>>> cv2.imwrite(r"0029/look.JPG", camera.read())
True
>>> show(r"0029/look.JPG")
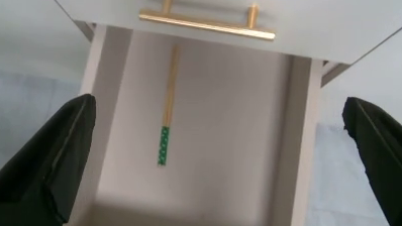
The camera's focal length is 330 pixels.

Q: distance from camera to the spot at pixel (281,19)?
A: 0.355 m
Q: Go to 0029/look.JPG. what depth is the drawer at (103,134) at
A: 0.568 m
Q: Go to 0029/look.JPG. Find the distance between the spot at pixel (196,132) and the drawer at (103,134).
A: 0.162 m
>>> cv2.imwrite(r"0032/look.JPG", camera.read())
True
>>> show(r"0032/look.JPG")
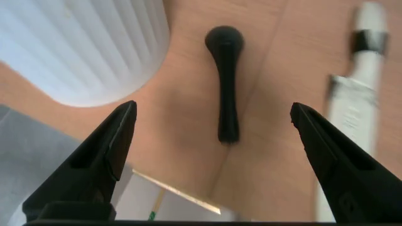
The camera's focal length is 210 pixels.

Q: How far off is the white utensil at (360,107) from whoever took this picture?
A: 0.207 m
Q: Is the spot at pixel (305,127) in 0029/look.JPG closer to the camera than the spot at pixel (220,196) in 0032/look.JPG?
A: No
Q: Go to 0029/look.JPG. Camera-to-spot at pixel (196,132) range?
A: 0.595 m
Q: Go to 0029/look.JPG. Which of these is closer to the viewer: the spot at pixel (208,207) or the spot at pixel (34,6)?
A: The spot at pixel (34,6)
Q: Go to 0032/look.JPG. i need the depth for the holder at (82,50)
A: 0.146 m
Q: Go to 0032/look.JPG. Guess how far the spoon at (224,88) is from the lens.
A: 0.207 m
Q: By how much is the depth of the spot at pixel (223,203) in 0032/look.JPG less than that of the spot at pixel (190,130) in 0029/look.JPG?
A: 0.413 m
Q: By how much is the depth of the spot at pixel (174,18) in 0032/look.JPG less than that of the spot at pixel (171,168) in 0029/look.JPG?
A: 0.330 m
